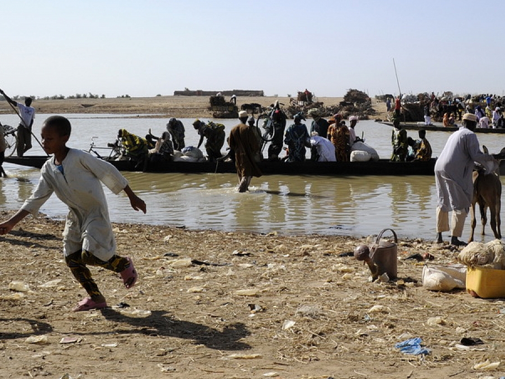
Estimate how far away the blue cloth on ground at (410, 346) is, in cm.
435.9
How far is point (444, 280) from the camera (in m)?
5.816
